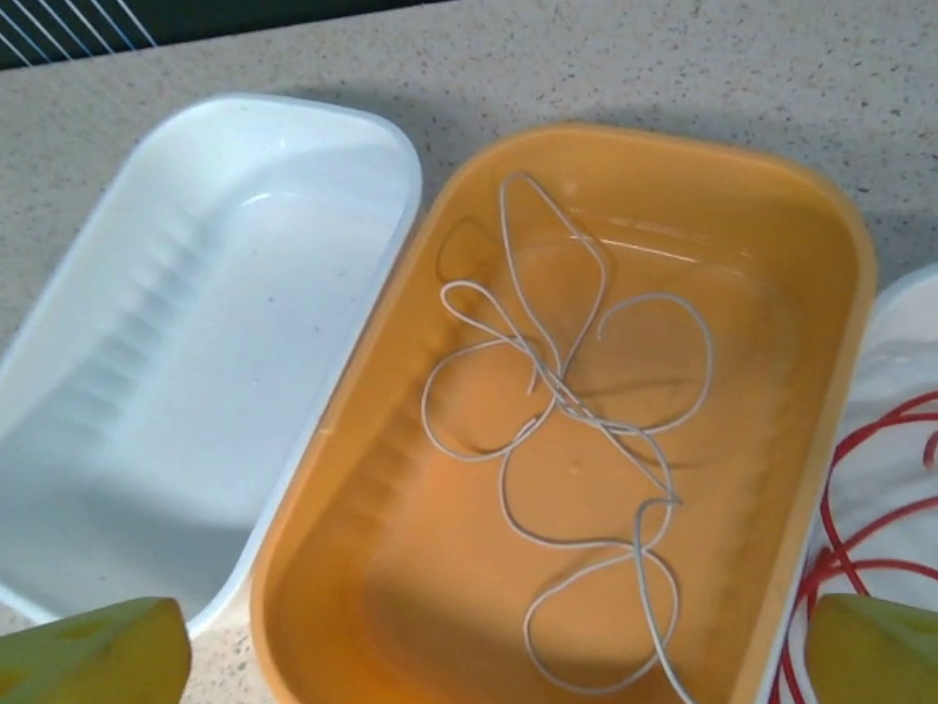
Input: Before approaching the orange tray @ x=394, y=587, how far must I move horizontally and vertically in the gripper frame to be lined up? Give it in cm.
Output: Left by 4.1 centimeters, then down by 12.1 centimeters
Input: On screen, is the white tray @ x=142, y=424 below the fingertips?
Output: No
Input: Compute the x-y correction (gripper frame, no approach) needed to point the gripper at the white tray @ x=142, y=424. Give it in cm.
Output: Left by 18.2 centimeters, then down by 8.9 centimeters
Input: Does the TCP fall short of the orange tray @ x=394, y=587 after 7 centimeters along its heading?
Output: Yes
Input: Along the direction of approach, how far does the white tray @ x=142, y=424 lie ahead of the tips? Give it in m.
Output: 0.222 meters
